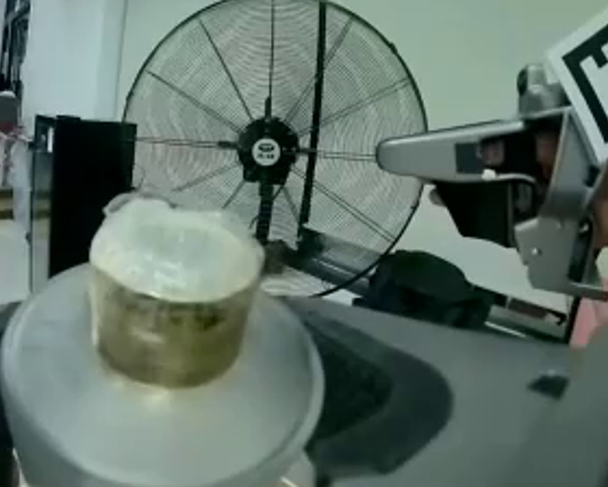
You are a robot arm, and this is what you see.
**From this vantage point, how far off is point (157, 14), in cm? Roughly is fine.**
I'd estimate 177 centimeters.

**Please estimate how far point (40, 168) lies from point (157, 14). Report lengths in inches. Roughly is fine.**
It comes to 59 inches.

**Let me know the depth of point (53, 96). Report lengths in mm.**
I'd say 2420 millimeters.

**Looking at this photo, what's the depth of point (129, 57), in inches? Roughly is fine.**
It's roughly 79 inches from the lens.

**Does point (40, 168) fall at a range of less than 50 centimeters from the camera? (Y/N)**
N.

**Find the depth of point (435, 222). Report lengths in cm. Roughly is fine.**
Somewhere near 147 centimeters.

